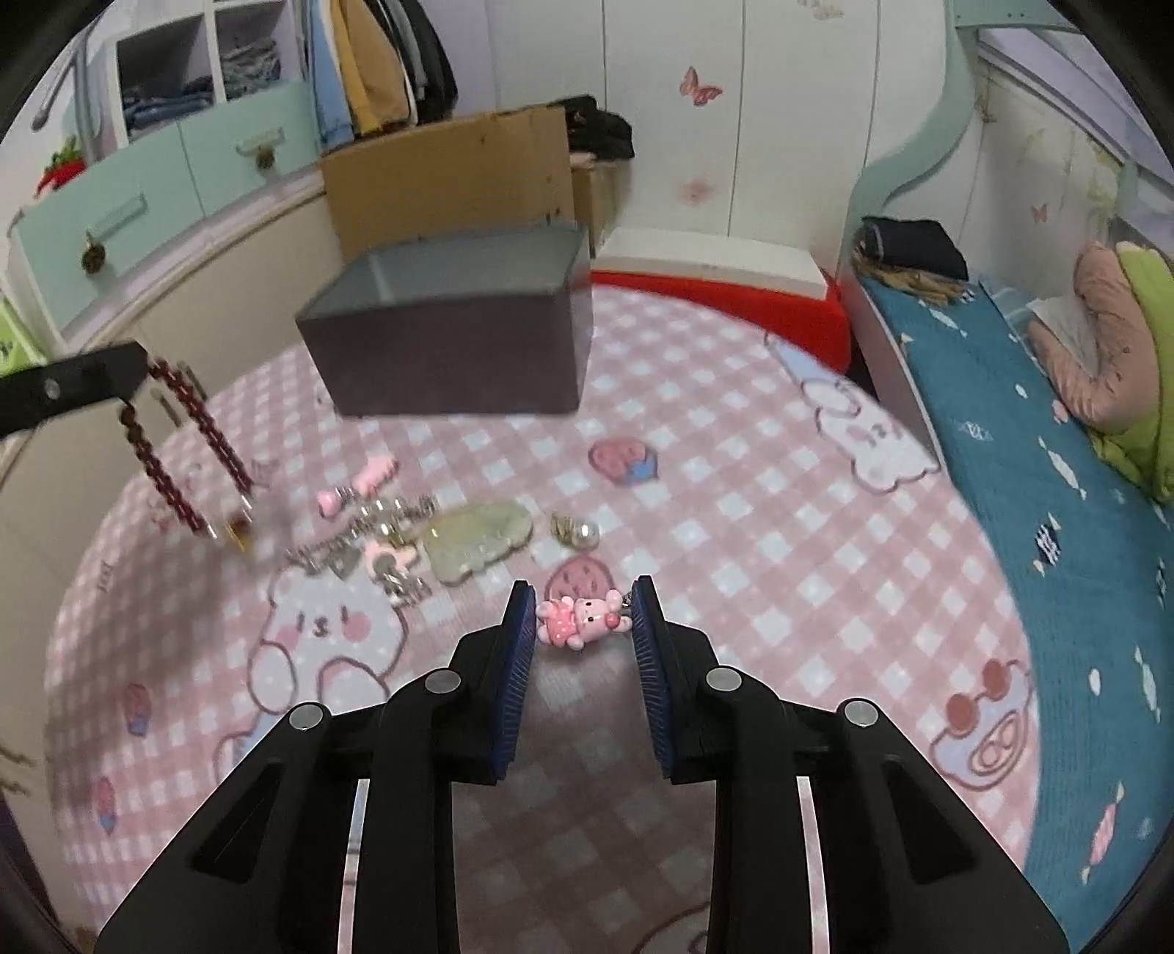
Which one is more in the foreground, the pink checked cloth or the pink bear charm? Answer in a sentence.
Weighing the pink checked cloth against the pink bear charm for camera distance, the nearer is the pink bear charm.

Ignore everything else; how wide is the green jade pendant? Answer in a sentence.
Edge to edge, the green jade pendant spans 4.3 cm.

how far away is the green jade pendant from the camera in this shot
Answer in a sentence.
The depth of the green jade pendant is 16.7 cm.

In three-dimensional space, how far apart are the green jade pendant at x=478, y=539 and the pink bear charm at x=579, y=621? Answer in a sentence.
Between the green jade pendant and the pink bear charm, the distance is 5.7 cm.

